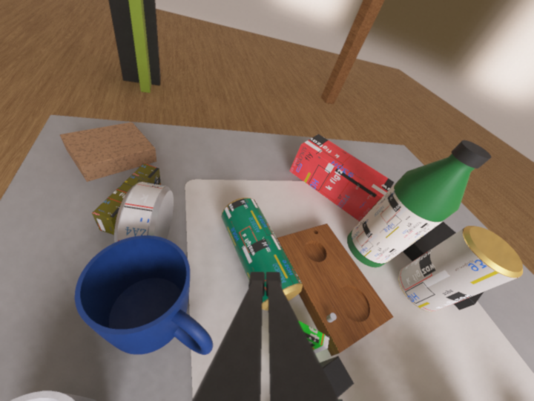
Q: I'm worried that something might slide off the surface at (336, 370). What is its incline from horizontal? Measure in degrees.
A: Approximately 0°.
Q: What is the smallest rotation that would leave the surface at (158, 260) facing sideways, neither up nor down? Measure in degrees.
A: Approximately 1°.
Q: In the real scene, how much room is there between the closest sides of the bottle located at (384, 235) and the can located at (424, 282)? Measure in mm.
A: Approximately 22 mm.
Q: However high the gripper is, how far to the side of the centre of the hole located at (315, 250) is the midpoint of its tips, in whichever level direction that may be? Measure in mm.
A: Approximately 149 mm.
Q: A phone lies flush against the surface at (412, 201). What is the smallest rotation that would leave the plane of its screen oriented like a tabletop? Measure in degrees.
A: Approximately 90°.
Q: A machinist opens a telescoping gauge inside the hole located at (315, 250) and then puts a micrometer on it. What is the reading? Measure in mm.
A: Approximately 33 mm.
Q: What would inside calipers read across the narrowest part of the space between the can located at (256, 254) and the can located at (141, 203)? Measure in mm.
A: Approximately 62 mm.
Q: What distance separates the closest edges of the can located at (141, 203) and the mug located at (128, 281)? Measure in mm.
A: Approximately 5 mm.
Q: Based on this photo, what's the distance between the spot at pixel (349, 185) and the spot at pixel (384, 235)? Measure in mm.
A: Approximately 111 mm.
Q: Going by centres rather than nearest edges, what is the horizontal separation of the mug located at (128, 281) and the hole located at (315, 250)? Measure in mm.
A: Approximately 209 mm.
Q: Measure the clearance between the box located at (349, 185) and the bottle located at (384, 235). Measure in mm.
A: Approximately 16 mm.
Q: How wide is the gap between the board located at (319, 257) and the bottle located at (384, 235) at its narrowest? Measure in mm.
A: Approximately 24 mm.
